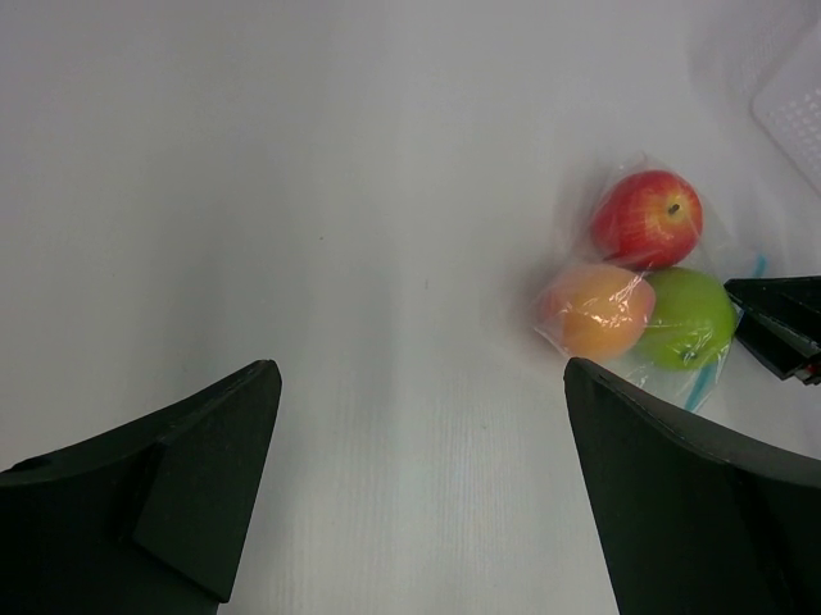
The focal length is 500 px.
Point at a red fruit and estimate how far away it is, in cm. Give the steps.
Position in the image: (648, 223)
Edge pixels: (593, 219), (702, 219)
Size in the image = 702 - 593 = 109 px
True size ≈ 8.2 cm
Distance = focal length * true size / size in the image = 500 * 8.2 / 109 = 37.6 cm
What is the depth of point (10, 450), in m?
0.291
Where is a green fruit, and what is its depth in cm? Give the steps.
Position in the image: (690, 327)
Edge pixels: (681, 369), (696, 271)
Size in the image = sqrt((696 - 681)^2 + (369 - 271)^2) = 99 px
True size ≈ 7.6 cm
Distance = focal length * true size / size in the image = 500 * 7.6 / 99 = 38.4 cm
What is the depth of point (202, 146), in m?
0.353
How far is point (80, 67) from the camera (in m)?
0.338
